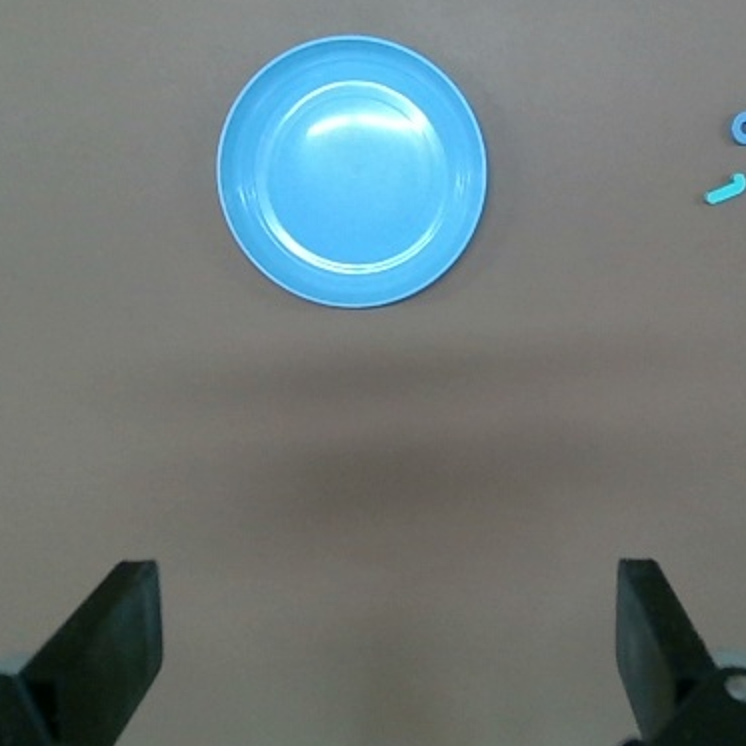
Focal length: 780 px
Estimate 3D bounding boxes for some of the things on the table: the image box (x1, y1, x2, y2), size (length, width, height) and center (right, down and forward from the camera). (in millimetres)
- blue plate: [218, 36, 488, 308], [196, 192, 20], [-15, -150, 574] mm

